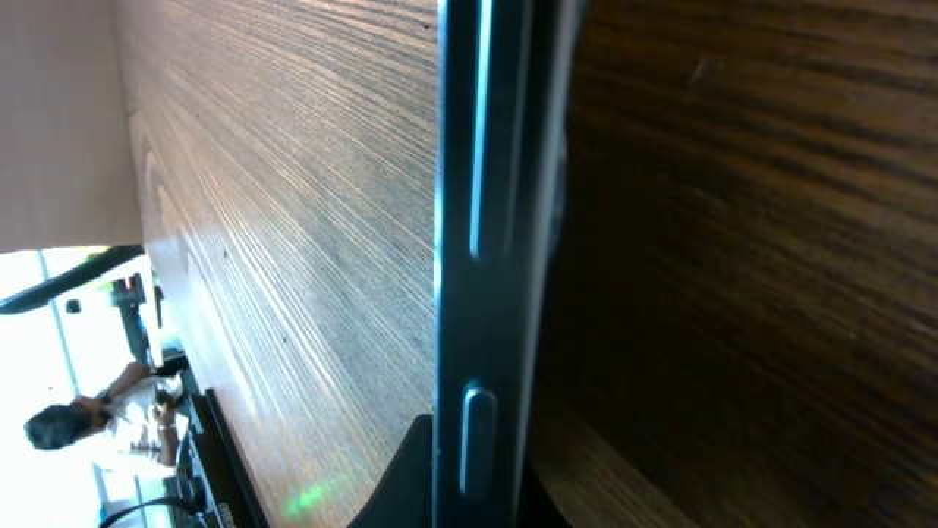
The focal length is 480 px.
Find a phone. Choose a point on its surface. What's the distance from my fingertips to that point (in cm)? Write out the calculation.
Where the fingertips would meet: pixel (463, 437), depth ≈ 9.5 cm
Phone: pixel (506, 38), depth ≈ 4.6 cm
Ahead = object depth − fingertip depth = 4.6 − 9.5 = -4.9 cm
Right of the fingertips ≈ 0.4 cm
Down from the fingertips ≈ -5.6 cm
Distance = √(ahead² + right² + down²) = √((-4.9)² + 0.4² + (-5.6)²) = 7.5 cm
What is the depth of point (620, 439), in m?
0.090
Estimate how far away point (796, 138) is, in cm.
6.1
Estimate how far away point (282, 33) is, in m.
0.184
